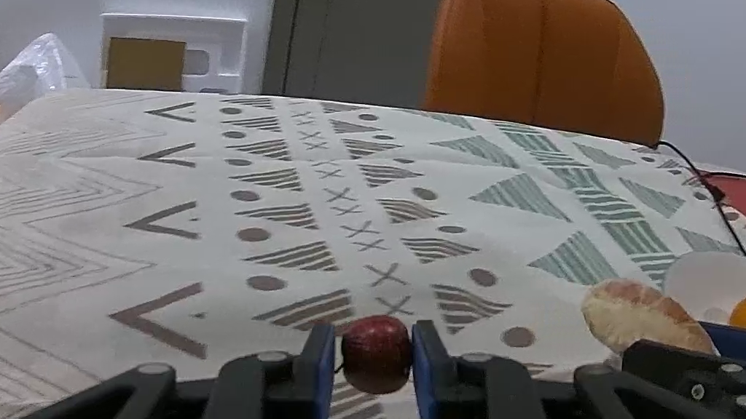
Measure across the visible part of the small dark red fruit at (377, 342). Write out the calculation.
Physical size: about 2.1 cm
Edge pixels: (377, 315), (377, 393)
Size in pixels = 393 - 315 = 78 px
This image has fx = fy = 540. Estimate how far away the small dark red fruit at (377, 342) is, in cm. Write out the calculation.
Depth = focal length * physical size / size in pixels = 540 * 2.1 / 78 = 14.5 cm
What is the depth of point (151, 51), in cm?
148.4
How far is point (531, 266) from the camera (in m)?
0.327
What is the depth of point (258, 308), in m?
0.244
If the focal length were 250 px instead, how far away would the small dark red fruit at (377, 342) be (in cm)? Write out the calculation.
Depth = focal length * physical size / size in pixels = 250 * 2.1 / 78 = 6.7 cm
